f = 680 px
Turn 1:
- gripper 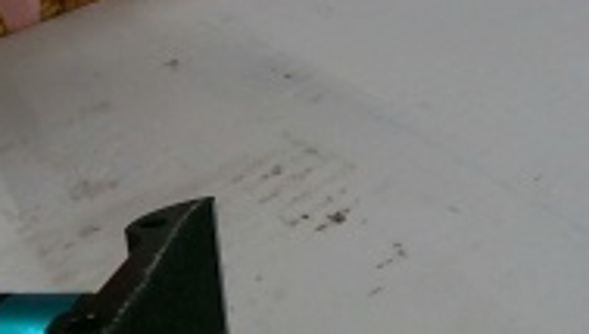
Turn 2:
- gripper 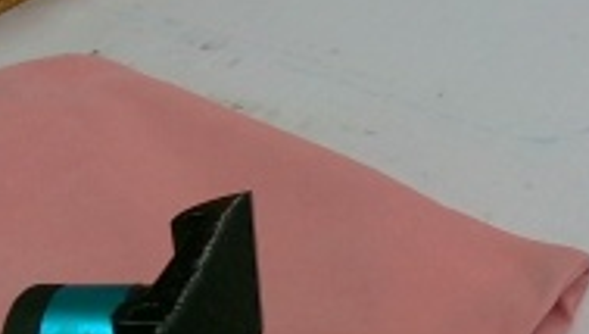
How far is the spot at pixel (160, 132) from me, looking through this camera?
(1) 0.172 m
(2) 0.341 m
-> 2
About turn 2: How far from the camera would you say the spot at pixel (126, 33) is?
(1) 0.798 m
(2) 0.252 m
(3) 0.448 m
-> 3
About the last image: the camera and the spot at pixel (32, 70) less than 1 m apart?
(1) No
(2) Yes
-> 2
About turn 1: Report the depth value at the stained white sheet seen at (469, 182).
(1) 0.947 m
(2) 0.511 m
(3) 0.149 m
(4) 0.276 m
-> 4
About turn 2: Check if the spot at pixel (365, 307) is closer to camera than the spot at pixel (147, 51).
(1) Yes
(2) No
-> 1
